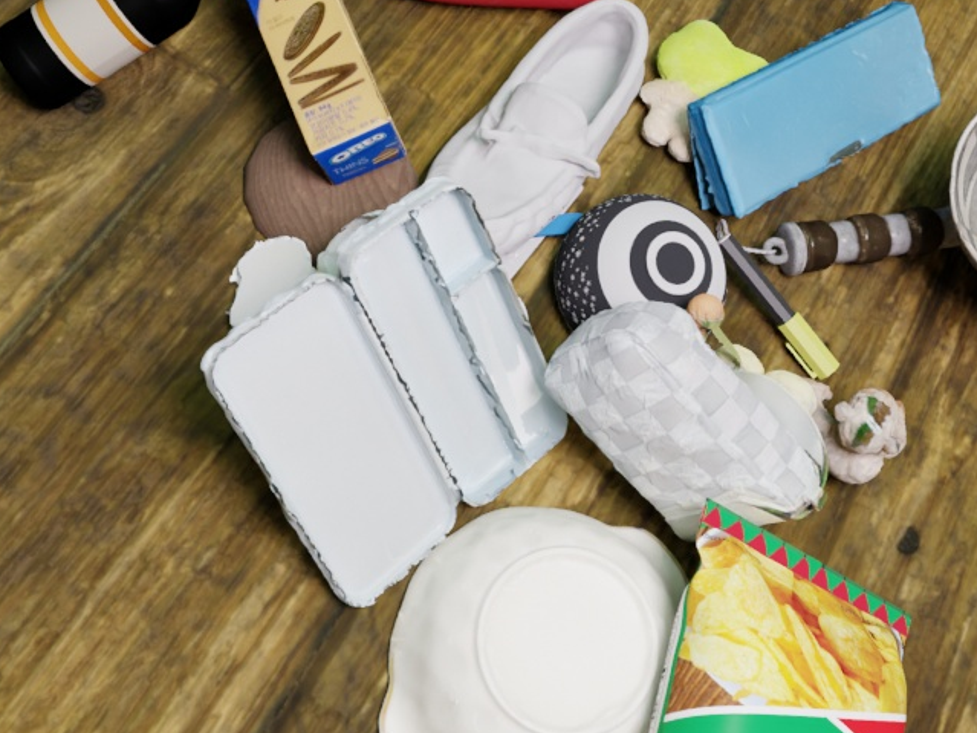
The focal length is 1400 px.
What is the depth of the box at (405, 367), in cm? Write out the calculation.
Opposite edges: (331, 240), (486, 503)
True size ≈ 17.7 cm
Size in the image = √((486 - 331)² + (503 - 240)²) = 305 px
Distance = focal length · true size / size in the image = 1400 · 17.7 / 305 = 81.2 cm
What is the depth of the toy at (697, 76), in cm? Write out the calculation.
Opposite edges: (728, 37), (645, 140)
True size ≈ 10.0 cm
Size in the image = √((728 - 645)² + (140 - 37)²) = 132 px
Distance = focal length · true size / size in the image = 1400 · 10.0 / 132 = 106.1 cm
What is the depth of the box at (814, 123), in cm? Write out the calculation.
Opposite edges: (695, 171), (928, 54)
True size ≈ 19.7 cm
Size in the image = √((928 - 695)² + (171 - 54)²) = 261 px
Distance = focal length · true size / size in the image = 1400 · 19.7 / 261 = 105.7 cm
